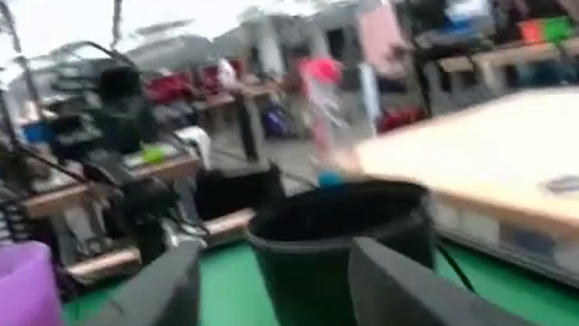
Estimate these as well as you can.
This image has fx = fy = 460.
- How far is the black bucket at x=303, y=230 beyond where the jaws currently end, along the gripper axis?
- about 36.1 centimetres
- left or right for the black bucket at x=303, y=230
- right
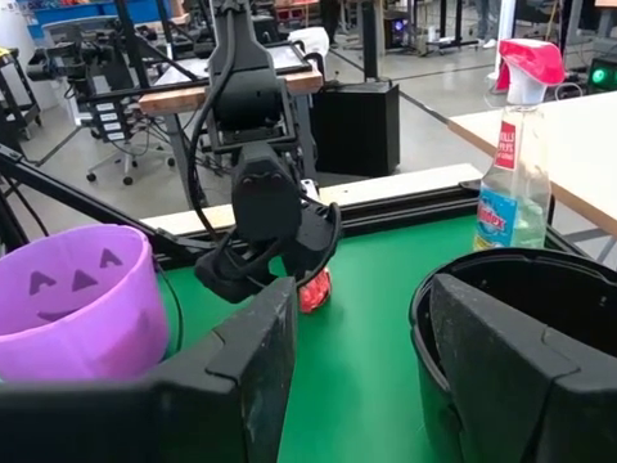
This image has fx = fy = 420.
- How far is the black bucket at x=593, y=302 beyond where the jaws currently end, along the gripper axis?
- about 19.0 centimetres
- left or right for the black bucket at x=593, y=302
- right
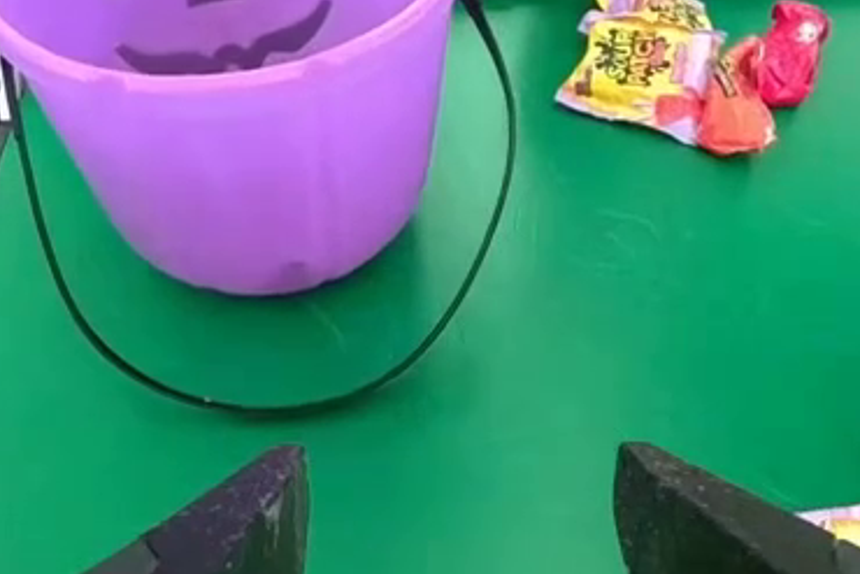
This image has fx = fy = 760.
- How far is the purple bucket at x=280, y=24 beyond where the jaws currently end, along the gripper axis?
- about 31.7 centimetres
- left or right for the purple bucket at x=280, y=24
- left
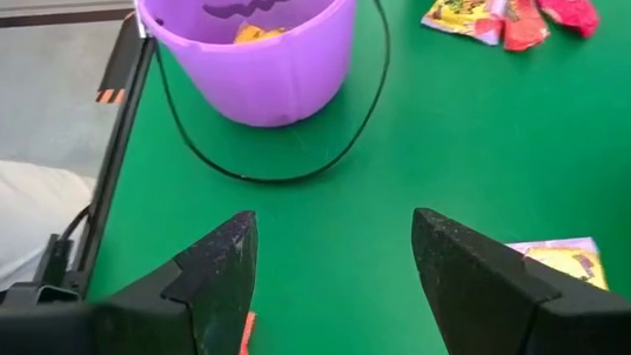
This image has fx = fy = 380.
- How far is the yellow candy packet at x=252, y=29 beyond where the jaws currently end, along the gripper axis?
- about 33.6 centimetres
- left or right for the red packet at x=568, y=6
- right
